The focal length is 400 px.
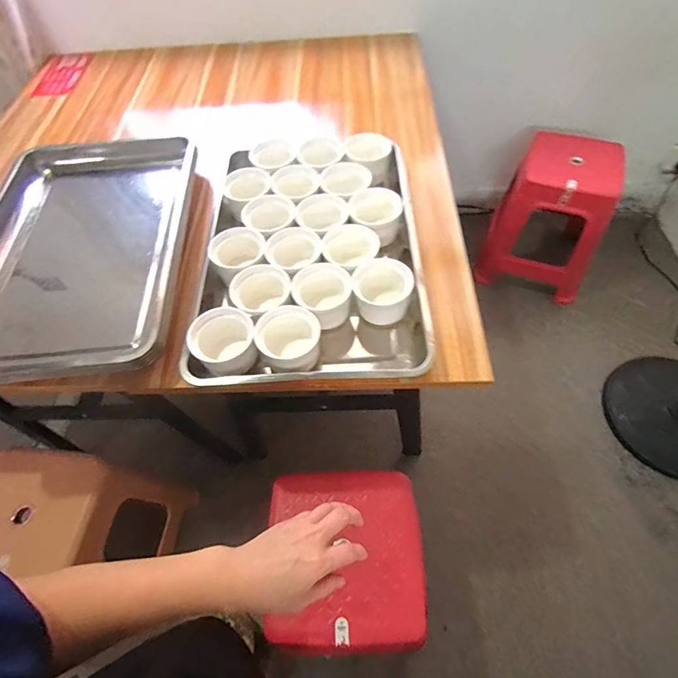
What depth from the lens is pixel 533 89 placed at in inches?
59.77

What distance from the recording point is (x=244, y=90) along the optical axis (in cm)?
112.1

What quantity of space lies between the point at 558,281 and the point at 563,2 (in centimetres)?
91.2

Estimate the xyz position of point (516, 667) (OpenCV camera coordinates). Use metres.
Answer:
(0.444, 0.820, 1.004)

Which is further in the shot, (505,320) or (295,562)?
(505,320)

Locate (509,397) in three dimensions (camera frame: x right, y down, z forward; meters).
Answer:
(0.616, 0.213, 1.453)

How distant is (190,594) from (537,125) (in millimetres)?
1871

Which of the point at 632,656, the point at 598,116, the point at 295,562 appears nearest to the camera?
the point at 295,562

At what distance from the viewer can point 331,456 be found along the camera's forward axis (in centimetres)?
132.2

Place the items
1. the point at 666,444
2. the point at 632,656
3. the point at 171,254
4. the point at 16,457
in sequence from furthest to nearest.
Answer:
the point at 666,444
the point at 632,656
the point at 16,457
the point at 171,254

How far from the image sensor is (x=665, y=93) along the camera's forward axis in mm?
1458

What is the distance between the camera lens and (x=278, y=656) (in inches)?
39.60

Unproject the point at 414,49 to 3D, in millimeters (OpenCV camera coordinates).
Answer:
(218, -839, 1163)

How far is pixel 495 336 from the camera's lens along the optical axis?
151.7cm

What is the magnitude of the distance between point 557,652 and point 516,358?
33.77 inches

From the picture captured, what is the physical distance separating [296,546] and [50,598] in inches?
7.62

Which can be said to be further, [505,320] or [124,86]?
[505,320]

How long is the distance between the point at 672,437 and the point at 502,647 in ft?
2.65

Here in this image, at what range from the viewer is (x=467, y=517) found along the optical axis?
1171 mm

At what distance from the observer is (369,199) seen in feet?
2.49

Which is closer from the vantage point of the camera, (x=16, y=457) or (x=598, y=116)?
(x=16, y=457)

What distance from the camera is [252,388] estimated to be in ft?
2.09

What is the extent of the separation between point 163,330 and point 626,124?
1868 millimetres
